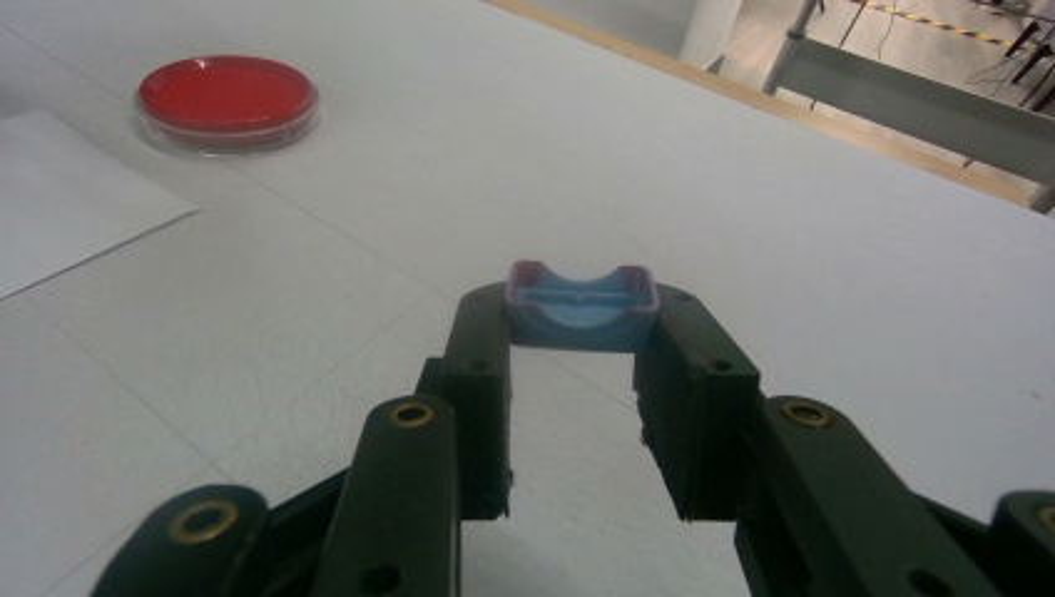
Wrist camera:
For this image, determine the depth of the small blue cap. ~3.3 in.
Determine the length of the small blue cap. ~0.9 in.
